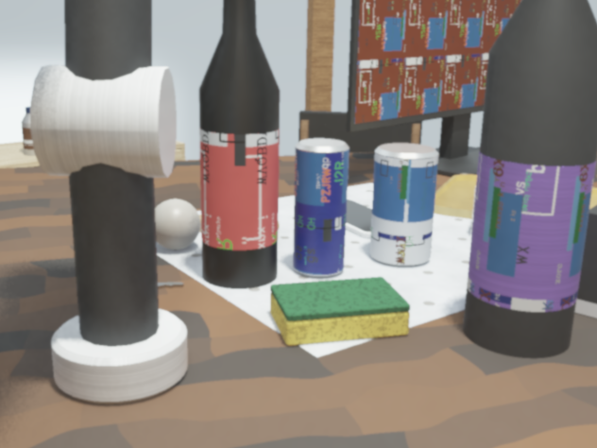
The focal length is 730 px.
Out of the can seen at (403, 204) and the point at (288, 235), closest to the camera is the can seen at (403, 204).
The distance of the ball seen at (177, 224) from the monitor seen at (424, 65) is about 22 inches.
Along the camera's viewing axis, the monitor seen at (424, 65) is 45 inches out.
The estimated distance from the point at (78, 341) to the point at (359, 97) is 25 inches.
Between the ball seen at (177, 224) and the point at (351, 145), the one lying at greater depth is the point at (351, 145).
